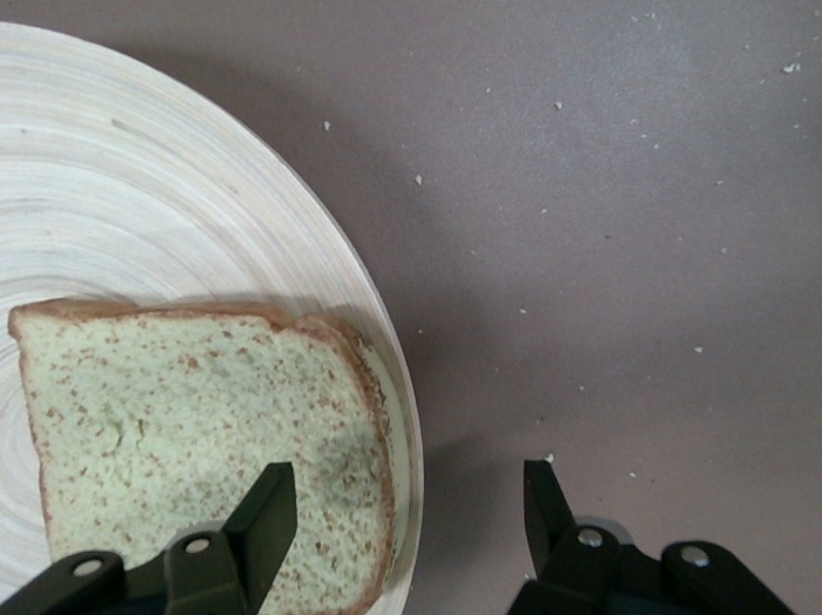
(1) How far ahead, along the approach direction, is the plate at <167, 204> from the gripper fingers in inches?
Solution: 1.0
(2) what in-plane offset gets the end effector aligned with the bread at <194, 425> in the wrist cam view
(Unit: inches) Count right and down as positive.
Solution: [-2.8, -0.5]
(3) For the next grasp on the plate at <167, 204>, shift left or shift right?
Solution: left
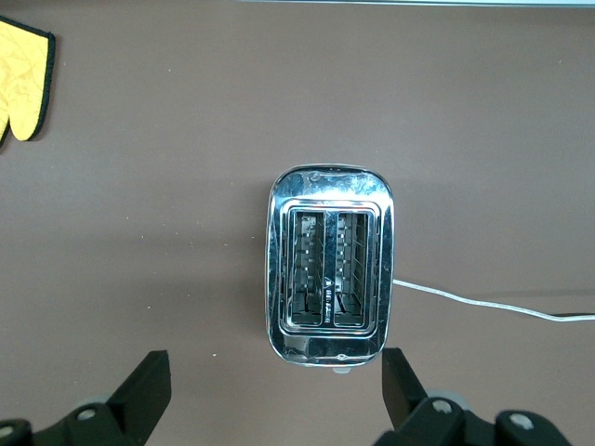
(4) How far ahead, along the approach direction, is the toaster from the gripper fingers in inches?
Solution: 10.2
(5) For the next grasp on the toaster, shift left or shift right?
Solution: right
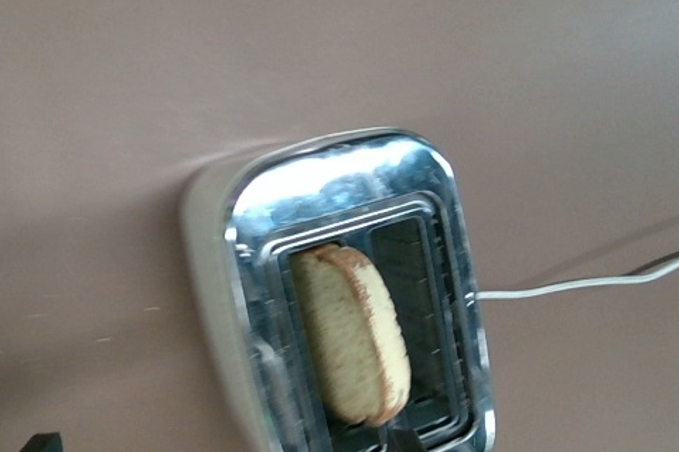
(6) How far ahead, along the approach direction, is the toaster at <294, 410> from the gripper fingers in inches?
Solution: 5.8
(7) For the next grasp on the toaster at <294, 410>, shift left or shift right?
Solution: right
